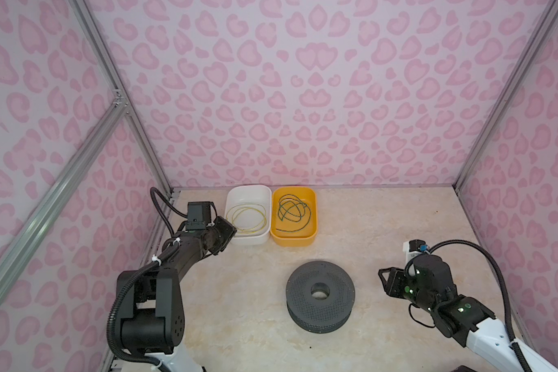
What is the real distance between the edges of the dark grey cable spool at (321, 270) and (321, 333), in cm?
17.9
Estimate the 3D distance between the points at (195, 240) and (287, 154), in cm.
58.3
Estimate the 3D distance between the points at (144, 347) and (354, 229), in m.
0.777
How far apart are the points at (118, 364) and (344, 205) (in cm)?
87.8
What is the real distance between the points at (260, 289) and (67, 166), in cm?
60.8
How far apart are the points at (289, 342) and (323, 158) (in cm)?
65.8
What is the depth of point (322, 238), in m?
1.079
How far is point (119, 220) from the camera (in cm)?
96.6
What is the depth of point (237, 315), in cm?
90.6
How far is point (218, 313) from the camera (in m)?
0.914
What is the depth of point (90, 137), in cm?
81.0
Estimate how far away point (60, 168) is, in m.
0.730
